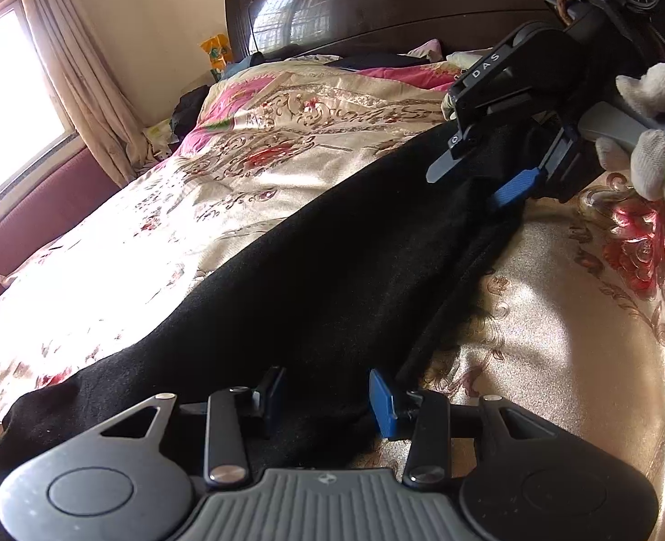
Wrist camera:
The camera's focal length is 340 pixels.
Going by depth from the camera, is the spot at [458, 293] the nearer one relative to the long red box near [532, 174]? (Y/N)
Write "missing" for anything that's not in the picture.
missing

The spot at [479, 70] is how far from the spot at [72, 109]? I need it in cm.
The Euclidean distance from the spot at [72, 109] to the spot at [479, 70] measures 222.6 centimeters.

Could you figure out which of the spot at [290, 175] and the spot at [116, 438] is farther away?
As for the spot at [290, 175] and the spot at [116, 438], the farther away is the spot at [290, 175].

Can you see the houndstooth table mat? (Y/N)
N

